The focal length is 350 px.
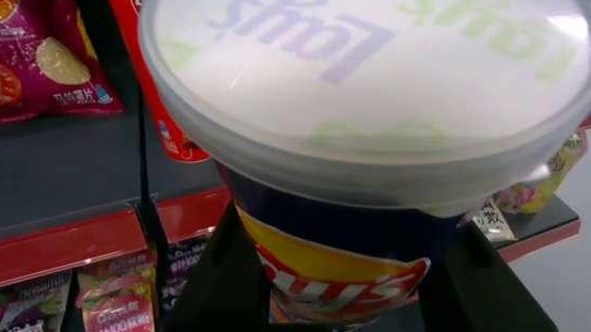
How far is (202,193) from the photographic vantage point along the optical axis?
31.4 centimetres

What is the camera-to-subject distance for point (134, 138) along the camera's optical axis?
1.245 feet

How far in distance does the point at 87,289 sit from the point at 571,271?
1.509 meters

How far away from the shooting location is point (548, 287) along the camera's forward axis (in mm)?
1165

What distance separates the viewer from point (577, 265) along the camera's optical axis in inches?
48.42

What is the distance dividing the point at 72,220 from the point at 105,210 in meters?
0.026

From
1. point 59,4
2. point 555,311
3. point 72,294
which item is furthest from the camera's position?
point 555,311

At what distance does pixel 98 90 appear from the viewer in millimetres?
398

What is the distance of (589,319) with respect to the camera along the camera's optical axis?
1.093 metres

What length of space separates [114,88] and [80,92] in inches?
2.37

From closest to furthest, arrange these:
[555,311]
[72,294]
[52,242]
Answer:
[52,242], [72,294], [555,311]

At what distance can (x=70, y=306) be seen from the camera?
0.653 meters

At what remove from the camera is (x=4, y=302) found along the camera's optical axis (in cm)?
65.6

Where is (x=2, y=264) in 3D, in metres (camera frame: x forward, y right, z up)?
(0.289, -0.238, -0.080)

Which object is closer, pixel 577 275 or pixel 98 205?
pixel 98 205

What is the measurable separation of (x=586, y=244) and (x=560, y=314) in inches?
14.30

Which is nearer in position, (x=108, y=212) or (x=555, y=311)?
(x=108, y=212)

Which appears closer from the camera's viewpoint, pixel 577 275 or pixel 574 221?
pixel 574 221

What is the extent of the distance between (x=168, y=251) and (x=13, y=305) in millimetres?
276

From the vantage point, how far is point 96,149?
1.201 feet

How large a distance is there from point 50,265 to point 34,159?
0.119m

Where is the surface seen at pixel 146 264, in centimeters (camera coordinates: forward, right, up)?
(69.7, -29.5, -19.6)

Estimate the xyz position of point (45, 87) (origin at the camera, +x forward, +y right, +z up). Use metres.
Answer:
(0.374, -0.261, 0.082)
